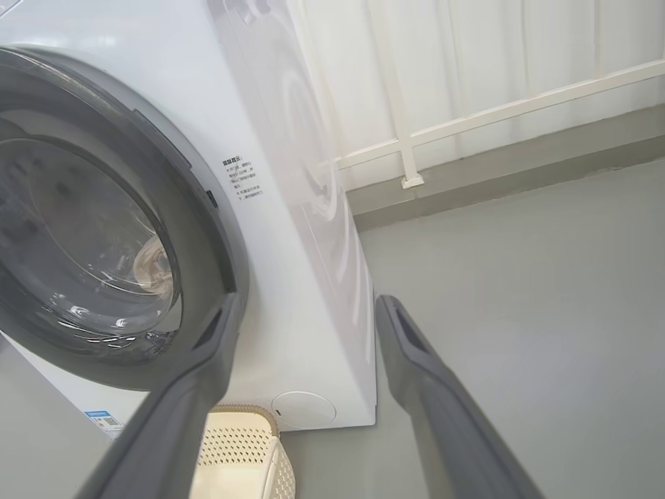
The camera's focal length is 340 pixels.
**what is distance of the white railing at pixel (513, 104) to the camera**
~1215 mm

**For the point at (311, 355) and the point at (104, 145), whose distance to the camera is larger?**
the point at (311, 355)

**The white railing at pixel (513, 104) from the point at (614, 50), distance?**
~327 mm

